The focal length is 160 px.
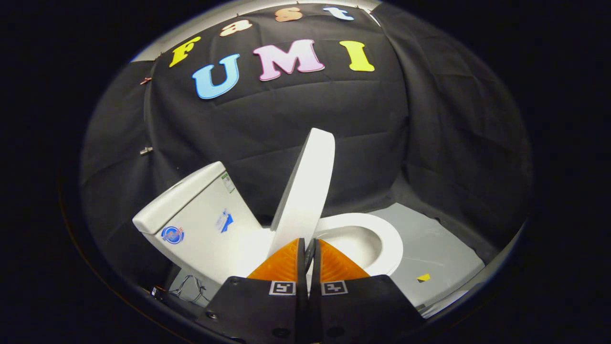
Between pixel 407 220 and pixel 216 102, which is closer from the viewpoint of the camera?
pixel 216 102

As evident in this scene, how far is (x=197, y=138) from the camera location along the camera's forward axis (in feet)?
2.254

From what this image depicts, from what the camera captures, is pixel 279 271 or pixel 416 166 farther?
pixel 416 166

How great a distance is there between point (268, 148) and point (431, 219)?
3.374 ft

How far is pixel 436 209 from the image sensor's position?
73.1cm

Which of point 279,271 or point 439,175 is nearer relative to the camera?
point 279,271

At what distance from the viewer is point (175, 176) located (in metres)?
0.755

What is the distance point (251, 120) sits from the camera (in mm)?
704

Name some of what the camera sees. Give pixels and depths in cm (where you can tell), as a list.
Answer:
- toilet lid (305, 191)
- open seat ring (382, 239)
- pale floor panel (444, 248)
- black cloth wall (286, 124): 73.6 cm
- cistern (195, 215)
- small yellow marker (423, 277)

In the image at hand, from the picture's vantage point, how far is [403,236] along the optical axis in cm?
65.5

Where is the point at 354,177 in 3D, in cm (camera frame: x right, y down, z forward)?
(27.3, -0.6, 91.8)

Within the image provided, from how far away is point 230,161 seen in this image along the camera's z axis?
780mm

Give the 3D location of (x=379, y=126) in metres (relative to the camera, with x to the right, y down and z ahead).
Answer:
(0.401, -0.339, 0.794)

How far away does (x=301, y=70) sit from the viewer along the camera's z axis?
627 millimetres

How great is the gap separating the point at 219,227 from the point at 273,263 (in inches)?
11.94

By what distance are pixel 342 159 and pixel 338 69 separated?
1.952ft

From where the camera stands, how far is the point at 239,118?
690mm

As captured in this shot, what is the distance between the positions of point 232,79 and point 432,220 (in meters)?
1.429
